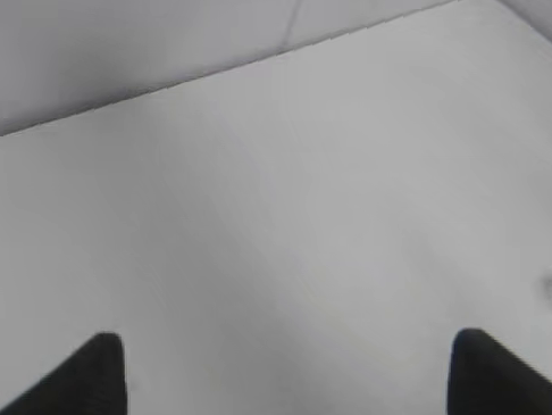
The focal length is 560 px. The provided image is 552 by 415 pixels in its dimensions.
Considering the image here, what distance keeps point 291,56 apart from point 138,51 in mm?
166

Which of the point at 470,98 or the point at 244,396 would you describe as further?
the point at 470,98

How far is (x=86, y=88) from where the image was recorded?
402 millimetres

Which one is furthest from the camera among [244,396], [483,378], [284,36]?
[284,36]

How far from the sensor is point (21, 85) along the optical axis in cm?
36.1

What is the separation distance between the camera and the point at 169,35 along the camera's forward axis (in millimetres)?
416

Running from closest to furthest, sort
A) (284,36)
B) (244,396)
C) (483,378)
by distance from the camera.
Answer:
(483,378), (244,396), (284,36)

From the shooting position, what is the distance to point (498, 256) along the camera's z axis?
447 millimetres

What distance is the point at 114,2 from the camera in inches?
14.10

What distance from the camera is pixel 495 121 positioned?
56.0 cm

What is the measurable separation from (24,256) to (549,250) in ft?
1.311

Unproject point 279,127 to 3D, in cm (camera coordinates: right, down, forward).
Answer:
(0.3, -6.6, 46.1)

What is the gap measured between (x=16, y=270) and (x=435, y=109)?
0.396 metres

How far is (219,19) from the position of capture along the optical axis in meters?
0.439

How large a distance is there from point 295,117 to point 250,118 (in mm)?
42

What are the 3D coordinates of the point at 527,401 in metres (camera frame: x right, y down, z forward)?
(0.038, 0.029, 0.084)

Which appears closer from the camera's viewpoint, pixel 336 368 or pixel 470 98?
pixel 336 368

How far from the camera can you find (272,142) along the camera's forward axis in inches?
17.62

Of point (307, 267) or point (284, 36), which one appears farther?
point (284, 36)

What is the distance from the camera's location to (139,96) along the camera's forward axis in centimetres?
44.3

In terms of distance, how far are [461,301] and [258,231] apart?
15.7cm

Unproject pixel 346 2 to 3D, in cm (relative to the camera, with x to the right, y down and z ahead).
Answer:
(6.8, -19.6, 53.8)

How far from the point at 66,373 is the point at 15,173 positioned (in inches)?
11.85
